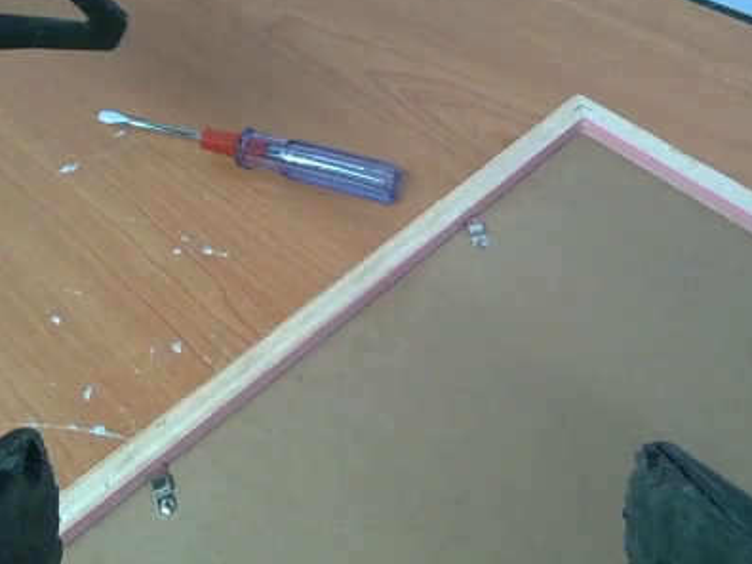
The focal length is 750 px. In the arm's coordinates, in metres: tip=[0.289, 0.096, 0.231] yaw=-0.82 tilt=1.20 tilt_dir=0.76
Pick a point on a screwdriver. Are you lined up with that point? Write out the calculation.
Screwdriver: pixel (297, 161)
Going straight down, the gripper lands: below the picture
Gap right in the picture ≈ -0.032 m
Gap up in the picture ≈ 0.261 m
Picture right, in the arm's axes = (cos(yaw), sin(yaw)) = (cos(-0.82), sin(-0.82)) = (0.682, -0.731)
Picture up, in the arm's axes = (-sin(yaw), cos(yaw)) = (0.731, 0.682)
Move = gap right × picture right + gap up × picture up = -0.032 × (0.682, -0.731) + 0.261 × (0.731, 0.682) = (0.169, 0.201) m
New position = tip + move = (0.289, 0.096) + (0.169, 0.201) = (0.458, 0.297) m
Length of the move = √(0.169² + 0.201²) = 0.263 m
Lined up (within 0.02 m)? 0.263 ≥ 0.02, so no
